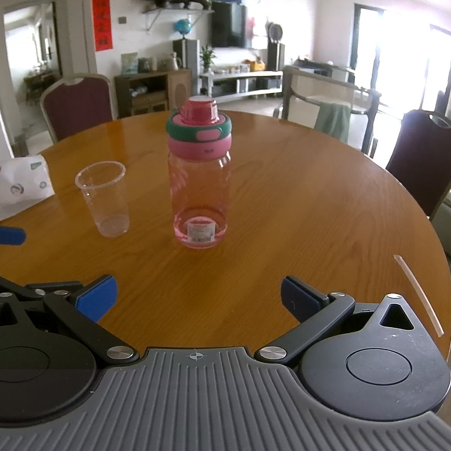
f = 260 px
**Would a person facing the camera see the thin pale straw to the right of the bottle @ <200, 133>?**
no

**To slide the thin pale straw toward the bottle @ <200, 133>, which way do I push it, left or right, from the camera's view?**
left

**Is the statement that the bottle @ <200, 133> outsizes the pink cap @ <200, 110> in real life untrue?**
no

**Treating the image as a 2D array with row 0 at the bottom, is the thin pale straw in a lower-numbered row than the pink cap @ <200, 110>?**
yes

